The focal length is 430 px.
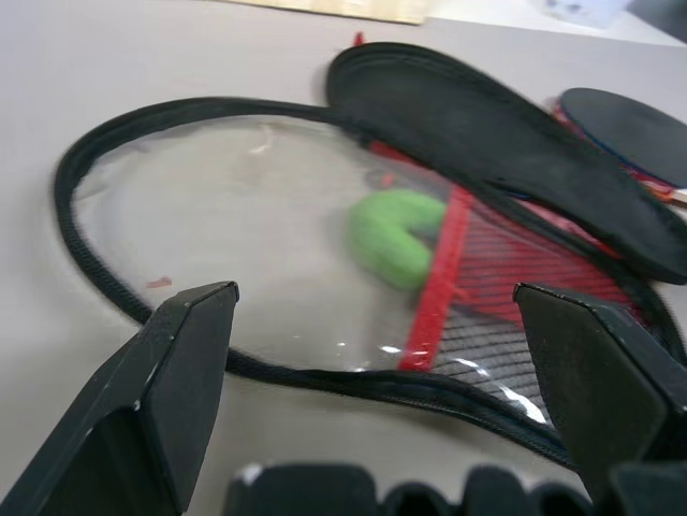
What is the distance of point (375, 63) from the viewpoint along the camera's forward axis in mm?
324

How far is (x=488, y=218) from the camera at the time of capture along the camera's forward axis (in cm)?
21.7

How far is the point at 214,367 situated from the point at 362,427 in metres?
0.070

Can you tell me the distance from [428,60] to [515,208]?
18.1cm

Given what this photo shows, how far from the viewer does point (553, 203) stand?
23.8cm

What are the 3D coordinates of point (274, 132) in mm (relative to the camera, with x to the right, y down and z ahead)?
(-39, -73, 244)

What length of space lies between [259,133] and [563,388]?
0.206 metres

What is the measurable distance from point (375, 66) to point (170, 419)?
1.028 feet

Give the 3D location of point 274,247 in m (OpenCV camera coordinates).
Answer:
(-0.030, -0.005, 0.186)

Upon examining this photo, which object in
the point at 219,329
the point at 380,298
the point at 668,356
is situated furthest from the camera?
the point at 380,298

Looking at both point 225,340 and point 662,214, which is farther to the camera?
point 662,214

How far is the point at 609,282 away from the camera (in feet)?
0.709

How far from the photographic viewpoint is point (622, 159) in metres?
0.316

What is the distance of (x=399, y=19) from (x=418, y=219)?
30.8 cm

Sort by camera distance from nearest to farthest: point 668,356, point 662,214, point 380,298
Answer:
point 668,356
point 380,298
point 662,214

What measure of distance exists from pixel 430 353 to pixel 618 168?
0.811 feet

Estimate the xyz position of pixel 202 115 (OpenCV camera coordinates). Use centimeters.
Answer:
(-7.4, -7.6, 22.2)

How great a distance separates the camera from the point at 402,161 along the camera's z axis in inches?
9.71

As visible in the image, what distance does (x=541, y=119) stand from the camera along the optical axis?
320 millimetres

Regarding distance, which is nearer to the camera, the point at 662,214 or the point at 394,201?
the point at 394,201

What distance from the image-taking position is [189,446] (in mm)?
71

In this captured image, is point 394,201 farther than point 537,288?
Yes

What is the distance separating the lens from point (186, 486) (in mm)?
69
